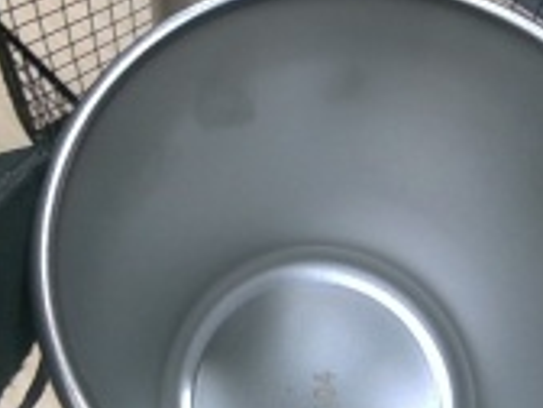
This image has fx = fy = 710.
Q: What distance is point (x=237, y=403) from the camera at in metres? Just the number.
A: 0.112
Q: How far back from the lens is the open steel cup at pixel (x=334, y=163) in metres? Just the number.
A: 0.116
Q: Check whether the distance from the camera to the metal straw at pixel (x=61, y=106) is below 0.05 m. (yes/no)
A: No metal straw in view.
